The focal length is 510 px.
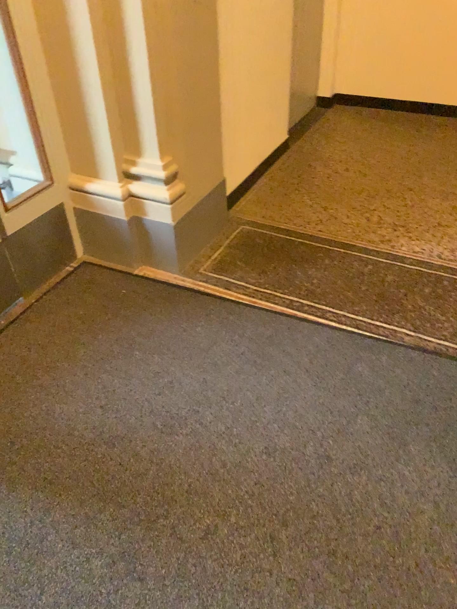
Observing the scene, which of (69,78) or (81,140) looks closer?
(69,78)

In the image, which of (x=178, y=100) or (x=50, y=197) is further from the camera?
(x=50, y=197)

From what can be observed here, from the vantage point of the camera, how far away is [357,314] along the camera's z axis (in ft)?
7.18

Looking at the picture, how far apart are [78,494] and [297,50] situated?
366cm

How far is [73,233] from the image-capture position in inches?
98.2

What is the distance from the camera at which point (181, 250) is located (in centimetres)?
249

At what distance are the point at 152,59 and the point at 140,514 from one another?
165 centimetres

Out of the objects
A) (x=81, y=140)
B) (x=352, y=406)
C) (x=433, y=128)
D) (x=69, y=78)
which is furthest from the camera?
(x=433, y=128)

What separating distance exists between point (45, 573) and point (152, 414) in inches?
22.9

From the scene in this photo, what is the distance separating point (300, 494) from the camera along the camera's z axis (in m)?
1.53

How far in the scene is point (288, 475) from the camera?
158cm

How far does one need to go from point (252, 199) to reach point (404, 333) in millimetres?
1328

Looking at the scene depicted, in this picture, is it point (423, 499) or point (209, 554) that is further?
point (423, 499)

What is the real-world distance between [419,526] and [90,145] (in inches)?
76.4

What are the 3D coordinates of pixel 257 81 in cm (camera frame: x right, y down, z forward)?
(18, -129, 300)

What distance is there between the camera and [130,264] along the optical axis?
8.14ft

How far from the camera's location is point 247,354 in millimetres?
2008

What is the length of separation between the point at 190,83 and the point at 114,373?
4.27 feet

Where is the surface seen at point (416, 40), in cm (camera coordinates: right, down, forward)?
(144, -196, 386)

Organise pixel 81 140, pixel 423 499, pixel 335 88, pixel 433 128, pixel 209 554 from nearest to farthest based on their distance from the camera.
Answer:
pixel 209 554 → pixel 423 499 → pixel 81 140 → pixel 433 128 → pixel 335 88

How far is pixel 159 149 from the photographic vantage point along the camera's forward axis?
2.21m

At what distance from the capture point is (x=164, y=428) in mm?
1739

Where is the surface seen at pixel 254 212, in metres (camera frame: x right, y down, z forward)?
(0.16, -0.50, 2.92)
